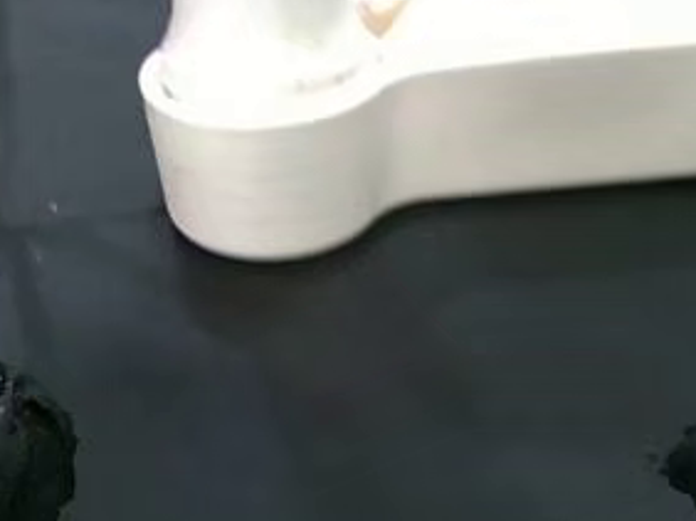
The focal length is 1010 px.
Pixel (410, 418) has a depth from the camera of 192 mm.
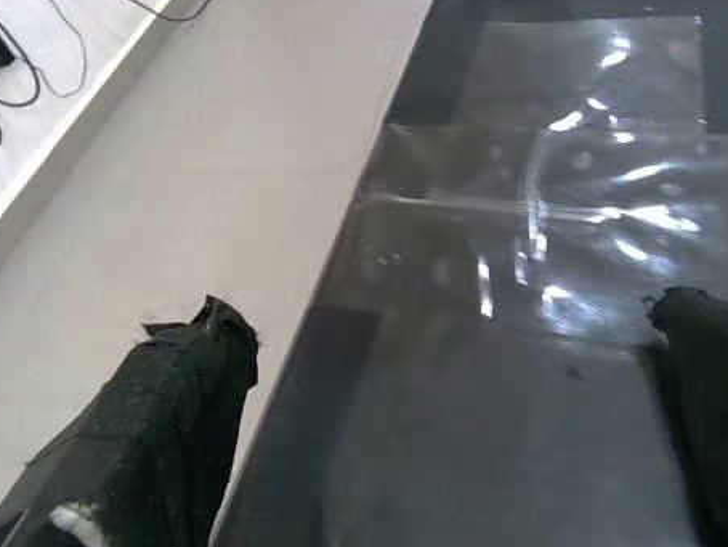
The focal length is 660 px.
Pixel (696, 526) has a depth from the camera of 102 mm.
